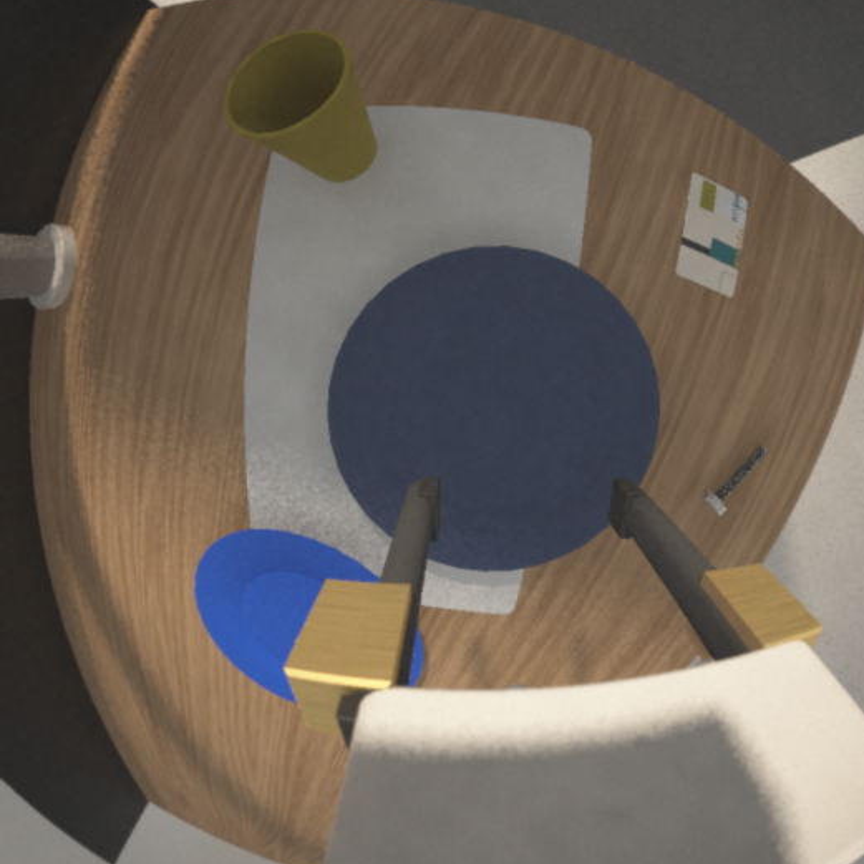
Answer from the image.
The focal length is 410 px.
The gap between the jaw tips and the cup at (296, 93) is about 0.27 m.
To be aimed dead at the card at (712, 236), I should move in my camera view up.
To point right at the plate at (269, 599), I need to shift 0.21 m to the left and 0.17 m down.
I need to move sideways to line up with the bolt at (733, 481), and the move is 0.19 m to the right.
Viewed through the wrist-mounted camera, the spot at pixel (710, 165) is displaced vertically from the gripper's boresight by 0.21 m up.
Measured from the camera, the bolt at (733, 481) is 0.28 m away.
Compared with the jaws, the card at (712, 236) is off to the right.
